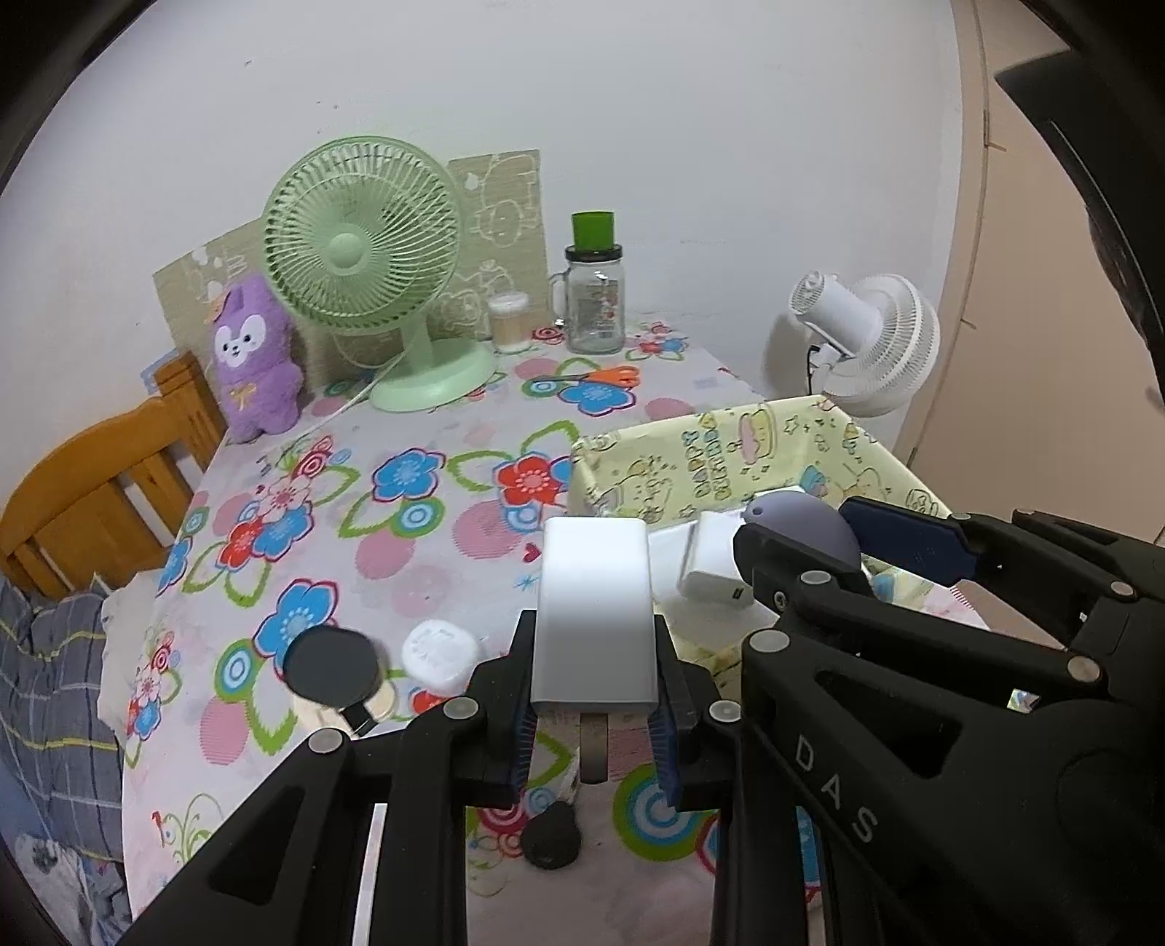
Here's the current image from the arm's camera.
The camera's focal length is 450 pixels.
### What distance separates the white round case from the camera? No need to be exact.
The camera is 249 millimeters from the white round case.

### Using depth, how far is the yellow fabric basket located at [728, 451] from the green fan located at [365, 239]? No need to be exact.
~356 millimeters

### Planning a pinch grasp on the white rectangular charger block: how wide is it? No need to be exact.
Approximately 24 millimeters.

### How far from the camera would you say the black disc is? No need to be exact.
About 232 millimeters.

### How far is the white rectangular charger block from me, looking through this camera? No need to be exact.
Maybe 92 millimeters.

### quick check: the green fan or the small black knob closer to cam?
The closer one is the small black knob.

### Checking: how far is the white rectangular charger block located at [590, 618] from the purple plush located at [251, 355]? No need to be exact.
Around 580 millimeters.

